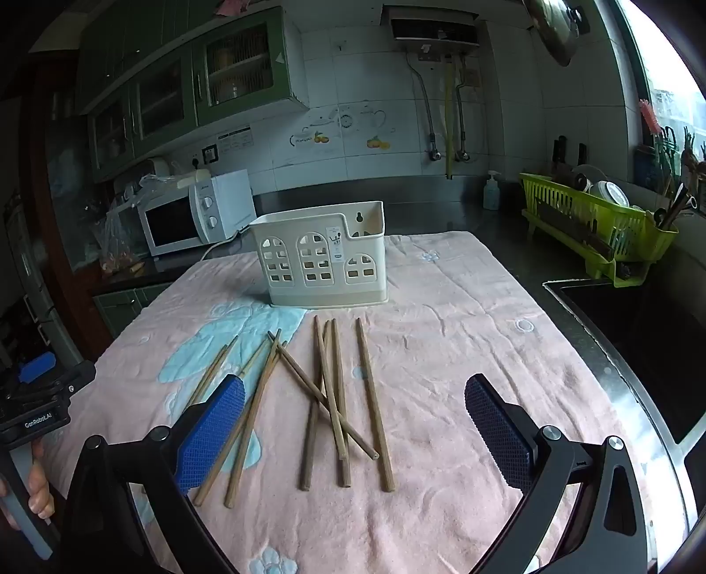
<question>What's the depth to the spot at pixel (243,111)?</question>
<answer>roughly 71.2 cm</answer>
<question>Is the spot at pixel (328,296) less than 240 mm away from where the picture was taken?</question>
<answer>no</answer>
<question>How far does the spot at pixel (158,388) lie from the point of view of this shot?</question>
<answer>roughly 29.1 cm</answer>
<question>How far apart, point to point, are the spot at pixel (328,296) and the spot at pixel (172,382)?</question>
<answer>roughly 26.5 cm</answer>
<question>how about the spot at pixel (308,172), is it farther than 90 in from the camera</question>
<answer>no</answer>
